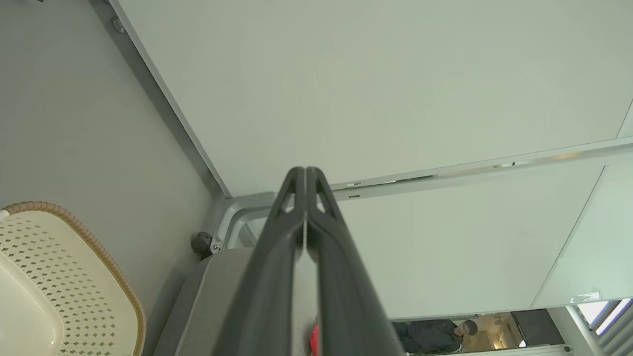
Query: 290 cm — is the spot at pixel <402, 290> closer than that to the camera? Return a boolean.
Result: True
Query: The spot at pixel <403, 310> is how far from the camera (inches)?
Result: Around 56.1 in.
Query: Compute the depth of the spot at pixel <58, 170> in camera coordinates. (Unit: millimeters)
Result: Around 467 mm.
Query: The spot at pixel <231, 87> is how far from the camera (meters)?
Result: Around 0.683 m.
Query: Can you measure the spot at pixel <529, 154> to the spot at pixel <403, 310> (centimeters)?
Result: Around 94.0 cm.
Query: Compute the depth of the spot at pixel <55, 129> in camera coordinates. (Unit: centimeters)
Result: Around 46.9 cm.
